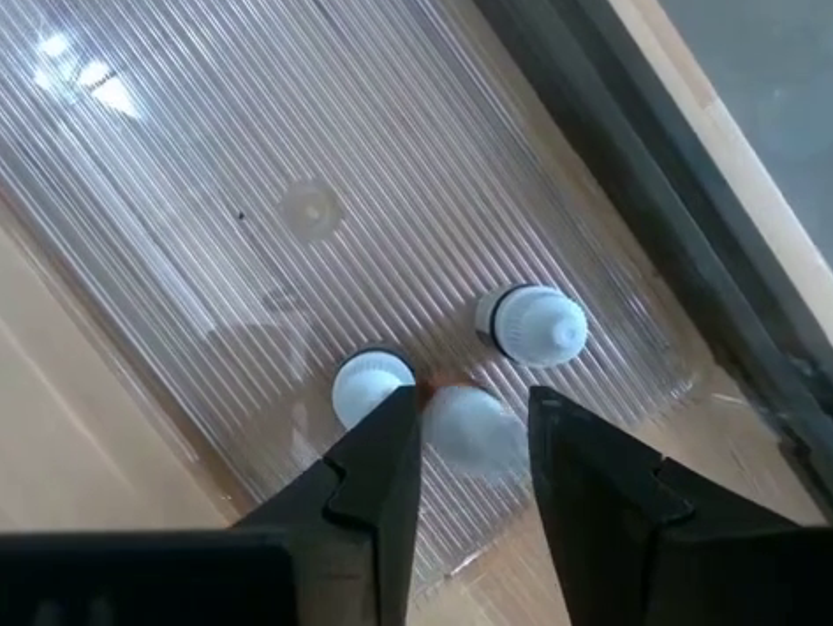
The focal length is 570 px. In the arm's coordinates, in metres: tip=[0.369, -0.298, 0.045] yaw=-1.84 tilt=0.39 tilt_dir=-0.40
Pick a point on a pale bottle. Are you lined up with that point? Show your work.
Pale bottle: at (467, 425)
Going straight down, the gripper lands at: (451, 386)
Gap right in the picture ≈ 0.004 m
Gap up in the picture ≈ -0.009 m
Picture right, in the arm's axes = (cos(yaw), sin(yaw)) = (cos(-1.84), sin(-1.84)) = (-0.266, -0.964)
Picture up, in the arm's axes = (-sin(yaw), cos(yaw)) = (0.964, -0.266)
Move = gap right × picture right + gap up × picture up = 0.004 × (-0.266, -0.964) + (-0.009) × (0.964, -0.266) = (-0.010, -0.001) m
New position = tip + move = (0.369, -0.298) + (-0.010, -0.001) = (0.359, -0.299) m
Distance to move = √((-0.010)² + (-0.001)²) = 0.010 m
Lined up (within 0.02 m)? 0.010 < 0.02, so yes
